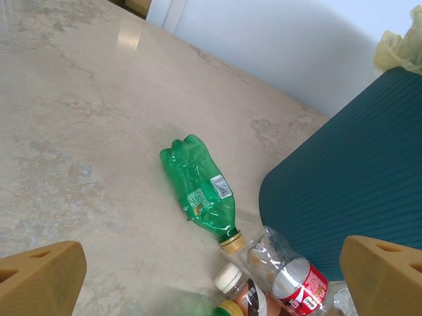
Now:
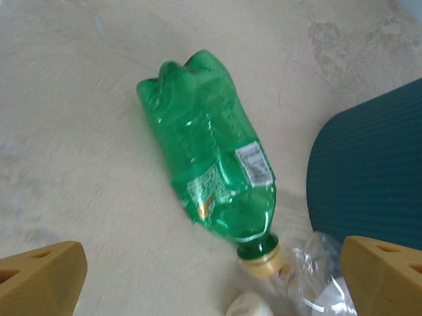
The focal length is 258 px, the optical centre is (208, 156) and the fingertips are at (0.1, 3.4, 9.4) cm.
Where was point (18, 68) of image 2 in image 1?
[104, 147]
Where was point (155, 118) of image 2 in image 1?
[169, 165]
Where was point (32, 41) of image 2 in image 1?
[109, 135]
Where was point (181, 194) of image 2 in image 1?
[184, 203]
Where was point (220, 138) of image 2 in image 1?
[202, 173]
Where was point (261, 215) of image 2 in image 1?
[227, 215]
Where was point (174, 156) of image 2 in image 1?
[179, 184]
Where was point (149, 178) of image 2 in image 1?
[166, 199]
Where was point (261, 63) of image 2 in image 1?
[223, 141]
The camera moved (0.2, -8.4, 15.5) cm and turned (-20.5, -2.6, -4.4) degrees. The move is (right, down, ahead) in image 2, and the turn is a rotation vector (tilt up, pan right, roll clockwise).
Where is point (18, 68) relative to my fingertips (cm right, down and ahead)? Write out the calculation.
Match in image 1: (104, 147)
Lens distortion: small
Without the rotation = (104, 147) rotated by (20.5, 2.6, 4.4) degrees = (114, 42)
Shift in x = 114 - 18 = 96 px
Pixels from centre = 114 - 208 = -94 px
Depth = (focal length * move right - pixels from centre * move ahead) / shift = (258 * 0.2 - (-94) * 15.5) / 96 = (51.6 - (-1457)) / 96 = 1508.6 / 96 = 15.7 cm
Right of the camera = (x - centre x) * depth / focal length = (18 - 208) * 15.7 / 258 = -11.6 cm
Down from the camera = (y - centre y) * depth / focal length = (68 - 156) * 15.7 / 258 = -5.4 cm
From the fingertips = (right, down, depth) - fingertips = (-11.6, -5.4, 15.7) - (0.1, 3.4, 9.4) = (-11.7, -8.8, 6.3) cm
Is that point where the fingertips would close? no
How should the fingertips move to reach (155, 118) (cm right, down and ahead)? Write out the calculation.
Match in image 1: (169, 165)
Lens distortion: small
Without the rotation = (169, 165) rotated by (20.5, 2.6, 4.4) degrees = (182, 67)
Shift in y = 67 - 118 = -51 px
Pixels from centre = 67 - 156 = -89 px
Depth = (focal length * move down - pixels from centre * move ahead) / shift = (258 * (-8.4) - (-89) * 15.5) / (-51) = (-2167.2 - (-1379.5)) / (-51) = -787.7 / (-51) = 15.4 cm
Right of the camera = (x - centre x) * depth / focal length = (155 - 208) * 15.4 / 258 = -3.2 cm
Down from the camera = (y - centre y) * depth / focal length = (118 - 156) * 15.4 / 258 = -2.3 cm
From the fingertips = (right, down, depth) - fingertips = (-3.2, -2.3, 15.4) - (0.1, 3.4, 9.4) = (-3.3, -5.7, 6.0) cm
Is that point where the fingertips would close? no
